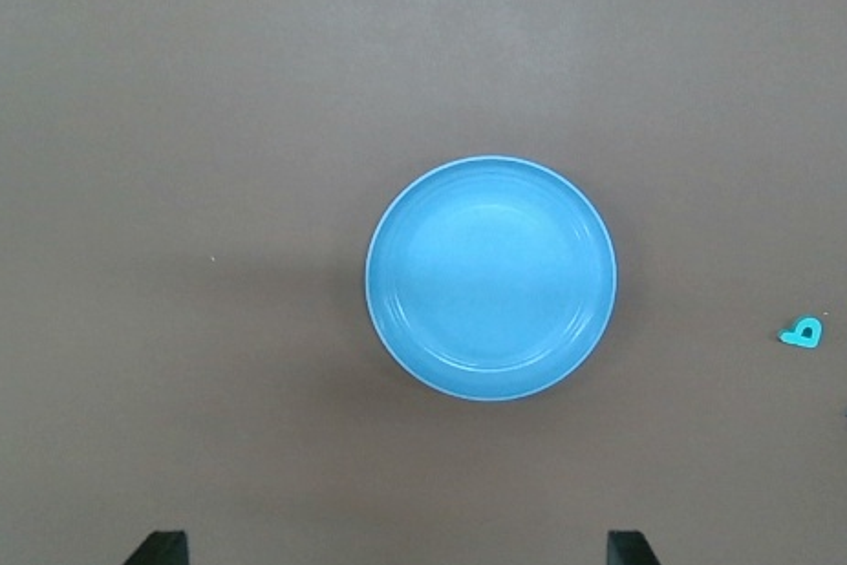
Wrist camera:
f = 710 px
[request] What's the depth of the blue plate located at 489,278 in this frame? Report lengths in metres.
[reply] It's about 0.573 m away.
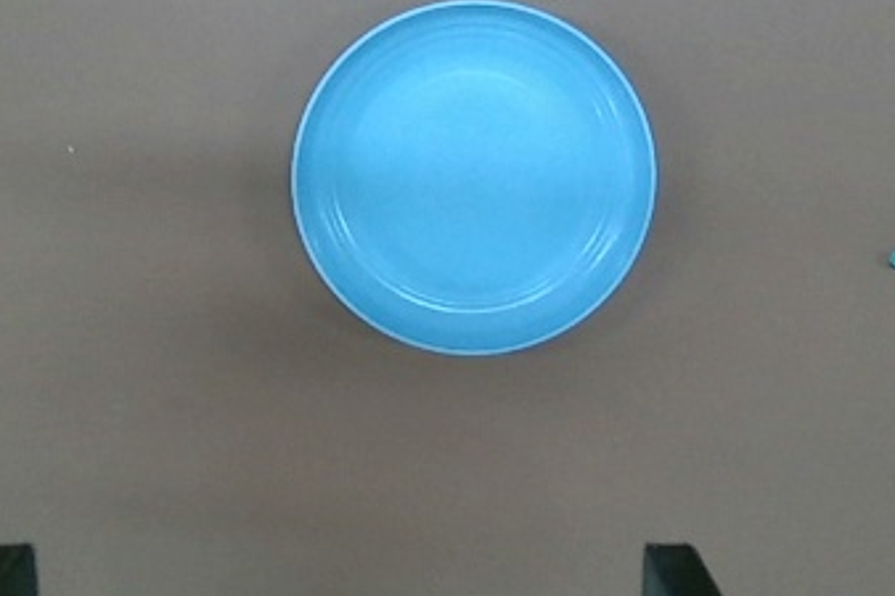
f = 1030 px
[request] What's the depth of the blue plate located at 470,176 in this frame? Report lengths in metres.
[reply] It's about 0.572 m away.
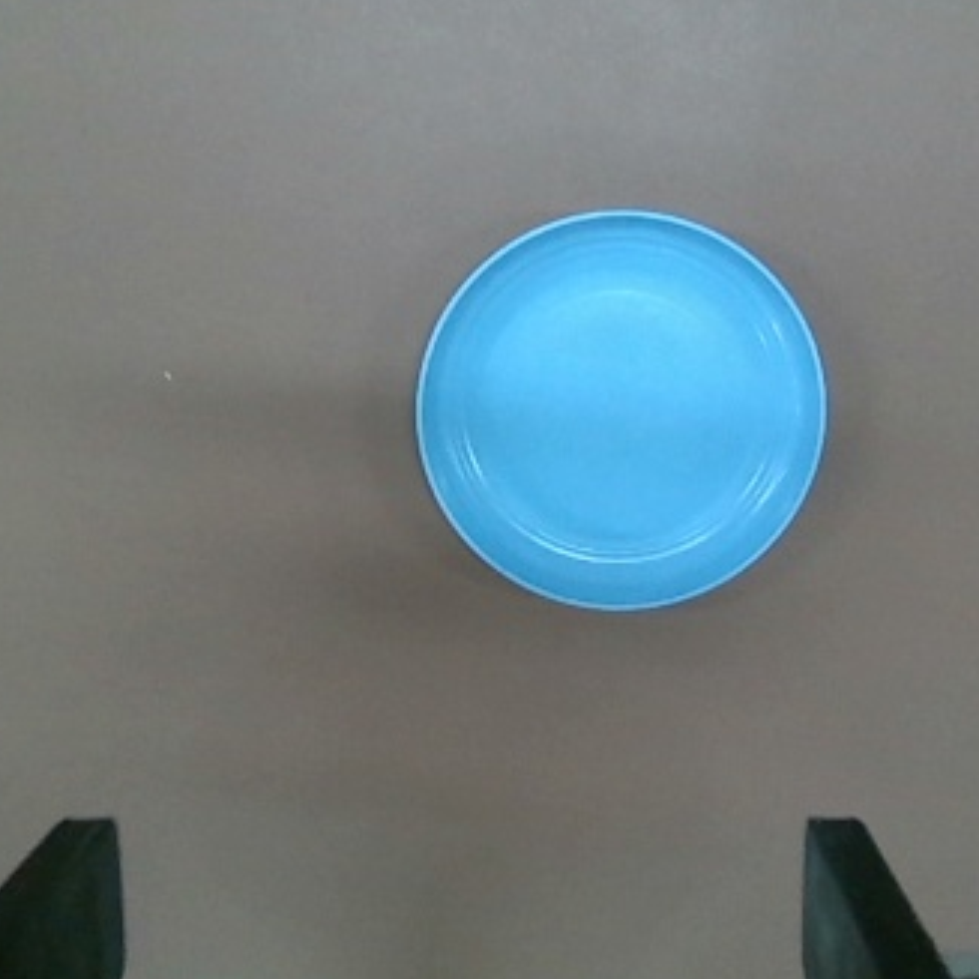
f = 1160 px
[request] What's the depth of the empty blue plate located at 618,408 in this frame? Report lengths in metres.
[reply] It's about 0.575 m away.
